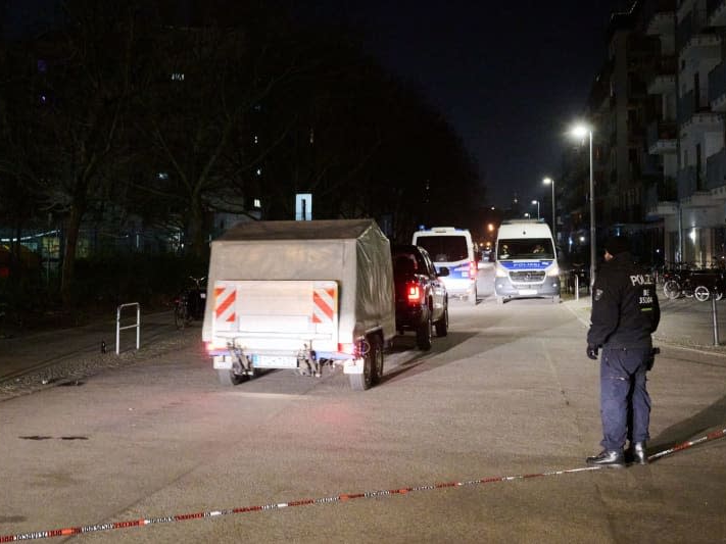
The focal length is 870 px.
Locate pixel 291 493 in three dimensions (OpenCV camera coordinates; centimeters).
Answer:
(-53, 163, 644)

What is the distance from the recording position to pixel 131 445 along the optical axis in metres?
8.13

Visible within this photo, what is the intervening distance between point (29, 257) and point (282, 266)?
648 inches

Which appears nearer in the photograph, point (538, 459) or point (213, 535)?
point (213, 535)

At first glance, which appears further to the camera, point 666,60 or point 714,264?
point 666,60

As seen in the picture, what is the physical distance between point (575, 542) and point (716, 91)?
1230 inches

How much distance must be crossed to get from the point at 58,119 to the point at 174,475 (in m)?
23.3

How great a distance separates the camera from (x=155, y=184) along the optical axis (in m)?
39.1

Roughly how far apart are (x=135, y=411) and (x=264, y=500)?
4.15 metres

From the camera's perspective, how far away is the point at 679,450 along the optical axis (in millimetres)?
7893

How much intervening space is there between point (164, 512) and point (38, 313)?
16.0 meters

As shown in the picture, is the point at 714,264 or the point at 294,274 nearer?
the point at 294,274

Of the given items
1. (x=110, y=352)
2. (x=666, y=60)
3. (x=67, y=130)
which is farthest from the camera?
(x=666, y=60)

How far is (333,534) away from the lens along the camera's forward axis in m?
5.49

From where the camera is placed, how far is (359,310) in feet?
36.2

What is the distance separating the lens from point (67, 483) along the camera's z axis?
674cm

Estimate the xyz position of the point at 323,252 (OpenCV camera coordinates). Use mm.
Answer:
(-514, -250, 11274)

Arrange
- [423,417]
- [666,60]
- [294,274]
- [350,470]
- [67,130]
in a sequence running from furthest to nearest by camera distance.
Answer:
[666,60] > [67,130] > [294,274] > [423,417] > [350,470]

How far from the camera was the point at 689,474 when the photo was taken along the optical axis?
23.2 ft

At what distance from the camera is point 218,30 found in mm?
29686

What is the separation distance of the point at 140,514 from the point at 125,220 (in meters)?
34.6

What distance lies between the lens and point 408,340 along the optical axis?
18644mm

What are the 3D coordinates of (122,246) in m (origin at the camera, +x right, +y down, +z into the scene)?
(-7.91, -0.84, 28.57)
